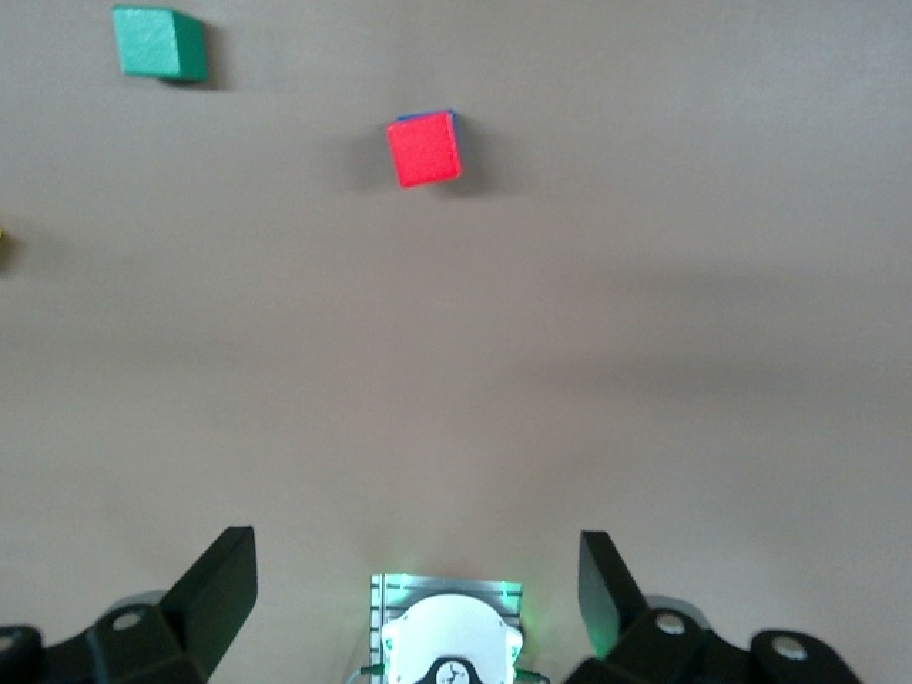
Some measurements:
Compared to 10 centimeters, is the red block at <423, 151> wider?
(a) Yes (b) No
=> b
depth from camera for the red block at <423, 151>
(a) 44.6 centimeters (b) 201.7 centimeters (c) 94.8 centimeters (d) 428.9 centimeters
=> a
